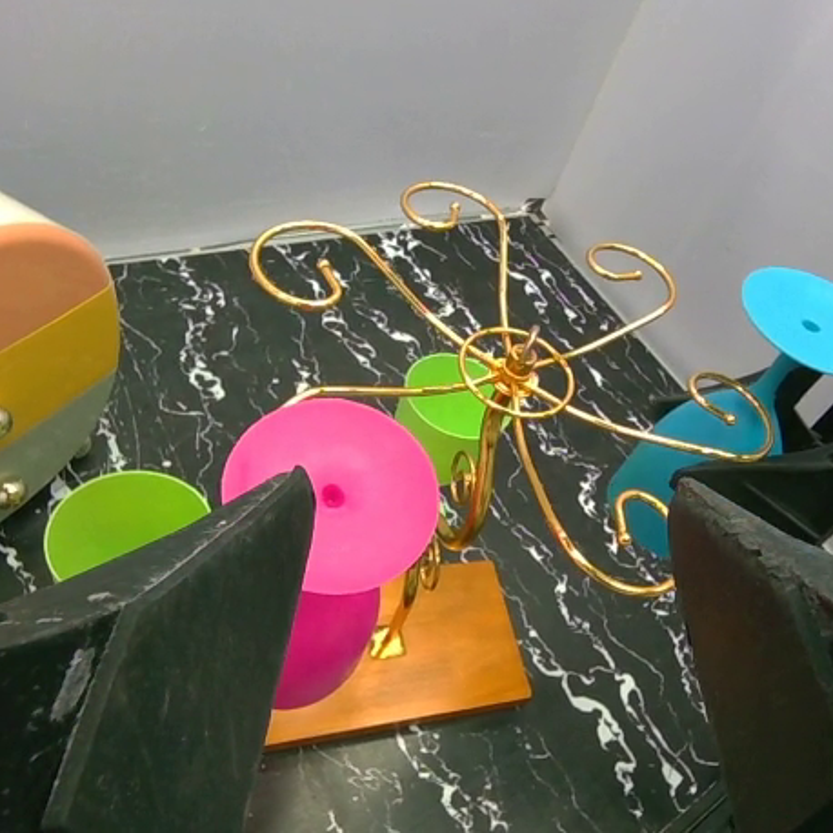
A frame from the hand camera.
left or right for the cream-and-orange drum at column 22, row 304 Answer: left
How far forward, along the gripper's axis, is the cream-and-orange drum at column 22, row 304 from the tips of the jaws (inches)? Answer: 8.8
